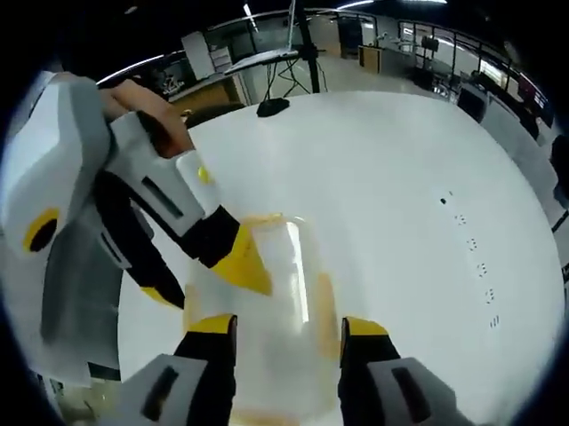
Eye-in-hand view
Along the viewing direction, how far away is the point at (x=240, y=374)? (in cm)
around 15.6 cm
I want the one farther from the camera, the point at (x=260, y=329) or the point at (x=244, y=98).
the point at (x=244, y=98)
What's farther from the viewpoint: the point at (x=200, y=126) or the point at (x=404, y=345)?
the point at (x=200, y=126)
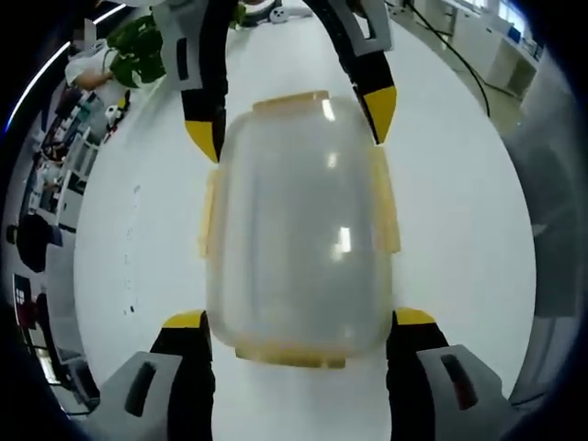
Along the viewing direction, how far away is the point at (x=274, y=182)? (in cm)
around 14.7 cm
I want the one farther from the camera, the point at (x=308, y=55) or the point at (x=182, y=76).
the point at (x=308, y=55)
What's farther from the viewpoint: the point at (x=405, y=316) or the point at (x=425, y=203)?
the point at (x=425, y=203)
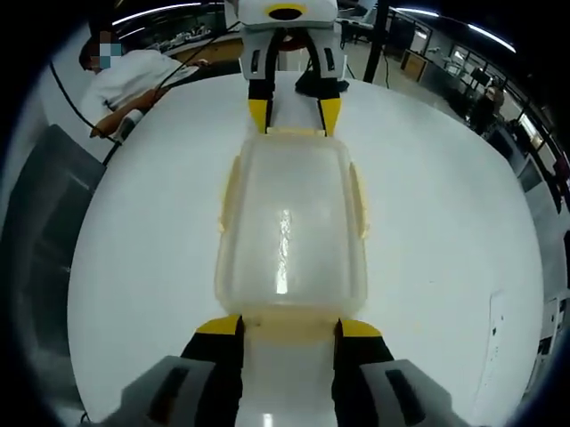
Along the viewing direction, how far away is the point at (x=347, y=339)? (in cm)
around 7.9 cm
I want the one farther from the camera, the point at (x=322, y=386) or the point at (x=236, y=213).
the point at (x=236, y=213)
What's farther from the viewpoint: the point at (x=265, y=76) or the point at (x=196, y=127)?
the point at (x=196, y=127)
